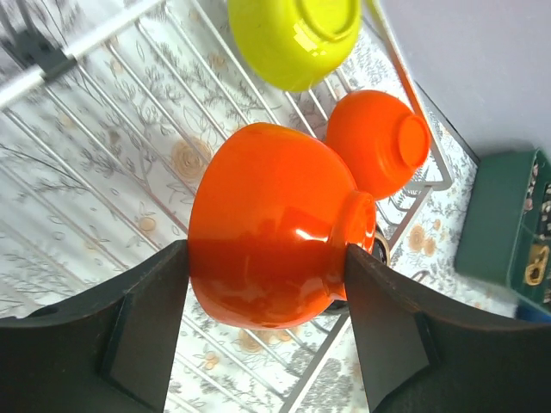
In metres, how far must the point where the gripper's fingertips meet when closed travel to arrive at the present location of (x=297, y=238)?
0.022

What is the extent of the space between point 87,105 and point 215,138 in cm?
10.2

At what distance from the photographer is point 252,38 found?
0.243m

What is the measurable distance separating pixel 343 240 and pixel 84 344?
99 millimetres

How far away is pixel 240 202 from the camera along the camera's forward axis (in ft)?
0.435

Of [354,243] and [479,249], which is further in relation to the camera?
[479,249]

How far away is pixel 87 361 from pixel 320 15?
0.248 meters

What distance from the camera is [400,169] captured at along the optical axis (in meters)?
0.300

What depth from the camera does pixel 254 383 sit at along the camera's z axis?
1.122ft

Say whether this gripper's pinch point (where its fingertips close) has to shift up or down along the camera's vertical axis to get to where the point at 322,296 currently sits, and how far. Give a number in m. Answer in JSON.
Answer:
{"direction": "down", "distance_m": 0.020}

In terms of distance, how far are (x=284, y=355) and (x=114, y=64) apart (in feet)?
1.042

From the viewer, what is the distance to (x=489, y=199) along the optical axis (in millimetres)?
547

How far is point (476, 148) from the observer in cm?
59.7

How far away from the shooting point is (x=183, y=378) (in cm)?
29.7

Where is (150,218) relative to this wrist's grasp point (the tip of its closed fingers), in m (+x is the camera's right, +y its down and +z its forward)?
(-0.094, -0.011, 0.121)

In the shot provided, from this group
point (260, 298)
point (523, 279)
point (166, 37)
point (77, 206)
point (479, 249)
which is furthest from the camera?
point (523, 279)

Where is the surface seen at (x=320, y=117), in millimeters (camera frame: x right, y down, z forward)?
(56, -100, 367)

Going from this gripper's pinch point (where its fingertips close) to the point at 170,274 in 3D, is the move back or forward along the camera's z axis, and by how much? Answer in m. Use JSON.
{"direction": "back", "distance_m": 0.028}

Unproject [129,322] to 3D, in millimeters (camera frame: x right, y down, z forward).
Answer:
(-36, 29, 87)

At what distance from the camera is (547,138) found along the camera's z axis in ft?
1.682

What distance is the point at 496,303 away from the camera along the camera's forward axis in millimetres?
674

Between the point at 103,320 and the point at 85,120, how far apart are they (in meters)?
0.210

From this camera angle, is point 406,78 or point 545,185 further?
point 545,185

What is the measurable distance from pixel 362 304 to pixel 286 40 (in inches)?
7.64

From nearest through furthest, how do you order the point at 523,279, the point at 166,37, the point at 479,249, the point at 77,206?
the point at 77,206 < the point at 166,37 < the point at 479,249 < the point at 523,279

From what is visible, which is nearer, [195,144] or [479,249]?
[195,144]

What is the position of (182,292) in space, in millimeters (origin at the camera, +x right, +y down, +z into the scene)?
(-35, 34, 136)
